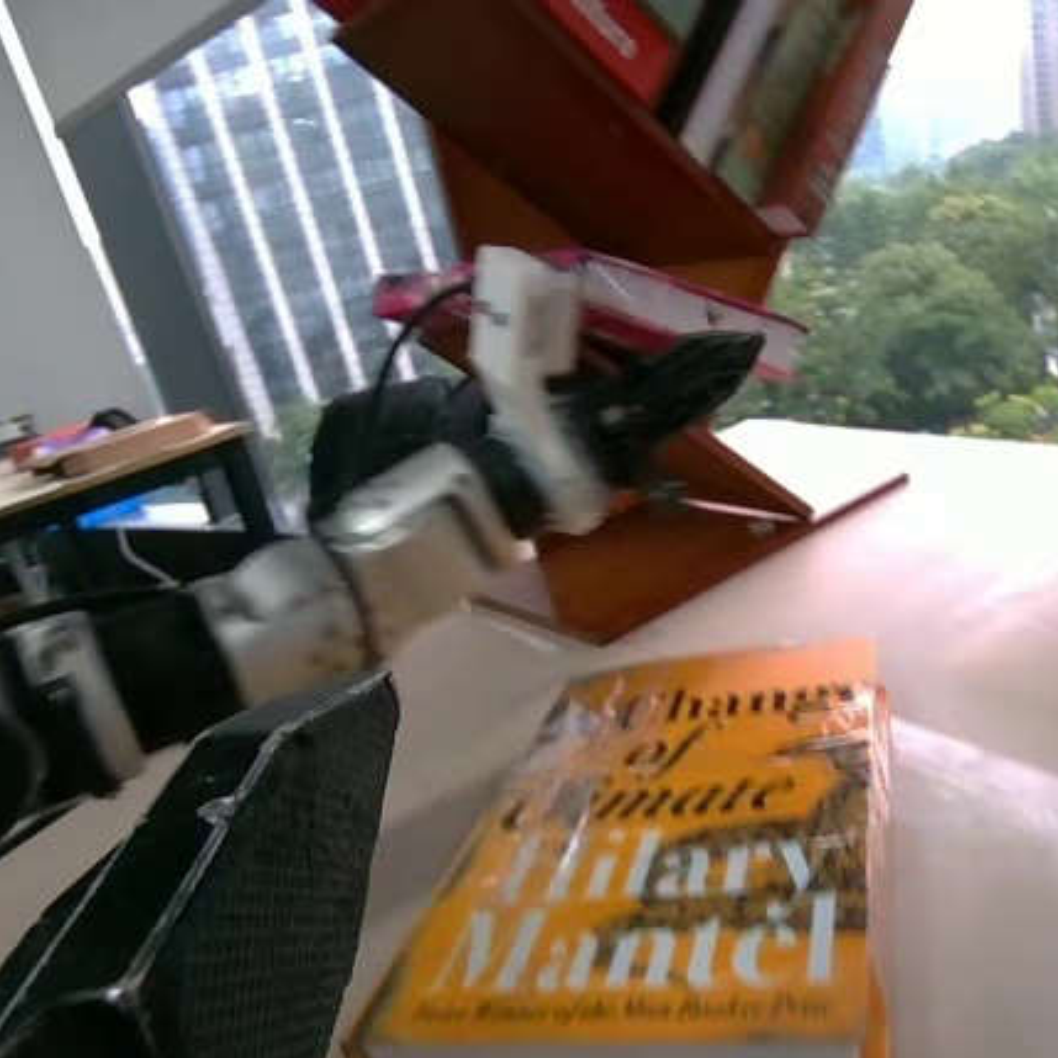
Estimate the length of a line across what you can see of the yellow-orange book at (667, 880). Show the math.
Actual size ≈ 13.5 cm
Endpoints: (445, 880), (884, 880)
Size in the image = 884 − 445 = 439 px
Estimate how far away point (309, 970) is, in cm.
7.6
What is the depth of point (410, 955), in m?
0.275
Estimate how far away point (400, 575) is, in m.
0.351
